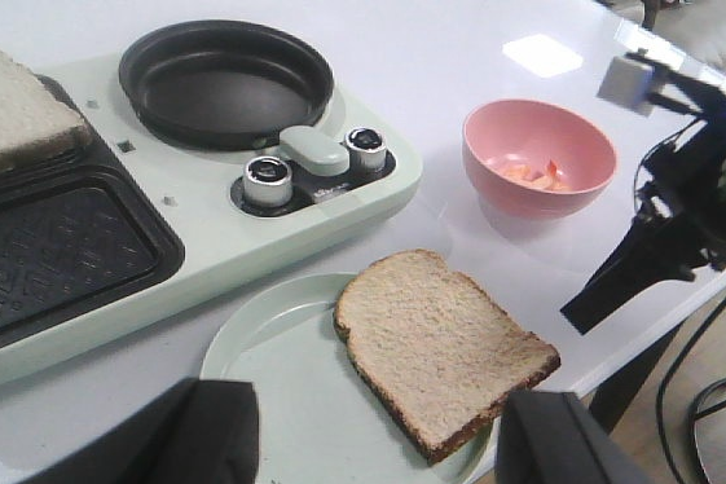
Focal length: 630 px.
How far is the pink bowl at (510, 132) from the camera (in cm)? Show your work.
Physical size ≈ 13.6 cm
Edges: (463, 159), (615, 159)
Size in the image = 615 - 463 = 152 px
Depth = focal length * physical size / size in the image = 630 * 13.6 / 152 = 56.4 cm
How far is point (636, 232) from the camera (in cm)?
35.6
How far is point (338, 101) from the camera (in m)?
0.543
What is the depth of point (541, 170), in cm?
58.9
